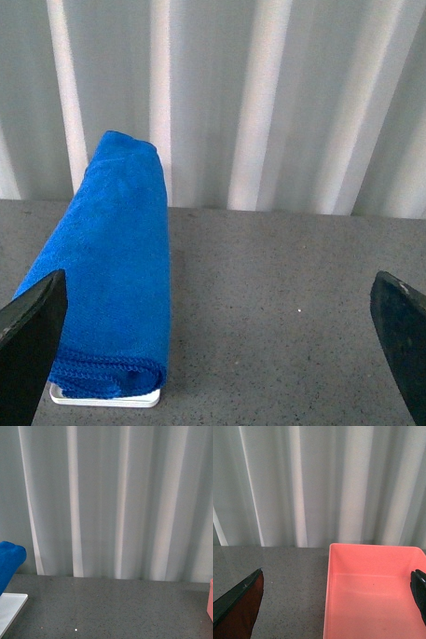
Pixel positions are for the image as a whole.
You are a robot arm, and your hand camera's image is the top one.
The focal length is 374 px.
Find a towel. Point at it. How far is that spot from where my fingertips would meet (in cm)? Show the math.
Where the fingertips would meet: pixel (214, 286), depth ≈ 10.2 cm
Towel: pixel (112, 258), depth ≈ 33.2 cm
Ahead = object depth − fingertip depth = 33.2 − 10.2 = 23.0 cm
Right of the fingertips ≈ -7.0 cm
Down from the fingertips ≈ 2.4 cm
Total distance = √(ahead² + right² + down²) = √(23.0² + (-7.0)² + 2.4²) = 24.2 cm
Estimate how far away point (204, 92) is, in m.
0.585
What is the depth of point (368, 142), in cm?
60.6
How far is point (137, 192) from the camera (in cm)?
41.9
